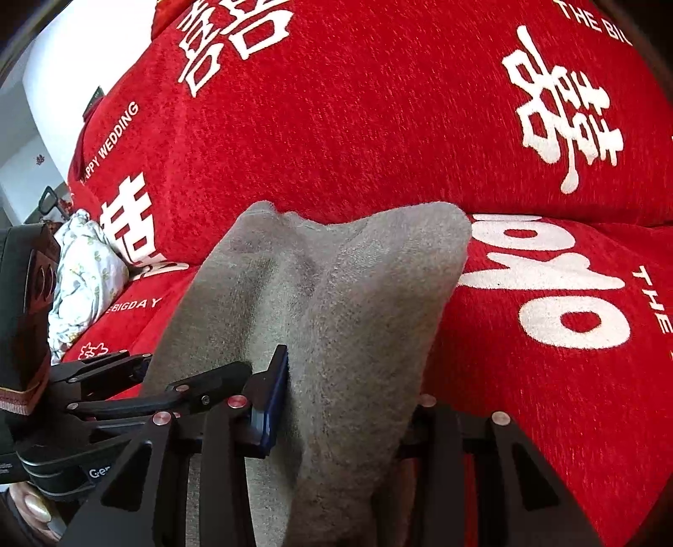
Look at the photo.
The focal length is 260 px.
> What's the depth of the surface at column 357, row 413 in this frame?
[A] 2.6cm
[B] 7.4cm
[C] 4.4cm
[B] 7.4cm
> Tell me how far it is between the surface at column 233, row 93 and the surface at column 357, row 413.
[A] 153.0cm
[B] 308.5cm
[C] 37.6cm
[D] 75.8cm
[C] 37.6cm
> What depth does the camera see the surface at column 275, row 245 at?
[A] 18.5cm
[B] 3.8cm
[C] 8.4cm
[A] 18.5cm
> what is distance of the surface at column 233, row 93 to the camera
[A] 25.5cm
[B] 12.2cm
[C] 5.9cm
[A] 25.5cm
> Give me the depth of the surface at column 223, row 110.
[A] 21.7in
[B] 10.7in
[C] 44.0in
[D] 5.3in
[B] 10.7in
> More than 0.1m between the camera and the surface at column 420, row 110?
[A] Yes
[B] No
[A] Yes
